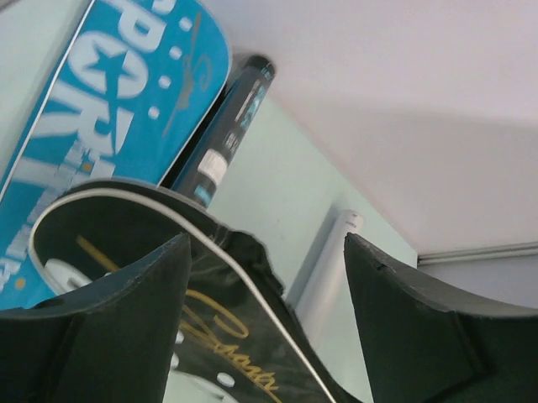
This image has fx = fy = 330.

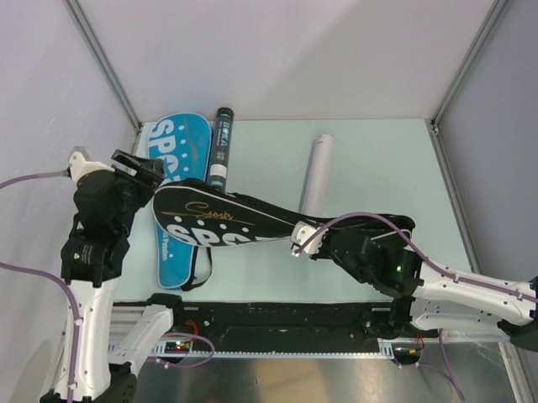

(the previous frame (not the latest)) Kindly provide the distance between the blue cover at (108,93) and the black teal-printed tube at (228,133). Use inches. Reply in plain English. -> roughly 7.3 in
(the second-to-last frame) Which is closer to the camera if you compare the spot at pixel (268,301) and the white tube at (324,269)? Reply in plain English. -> The spot at pixel (268,301) sits closer.
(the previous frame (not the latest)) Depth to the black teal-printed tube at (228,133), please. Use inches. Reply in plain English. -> About 21.6 in from the camera.
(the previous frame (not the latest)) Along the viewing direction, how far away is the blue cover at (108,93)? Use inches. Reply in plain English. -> Close to 17.8 in.
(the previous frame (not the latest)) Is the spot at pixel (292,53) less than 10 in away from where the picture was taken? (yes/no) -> No.
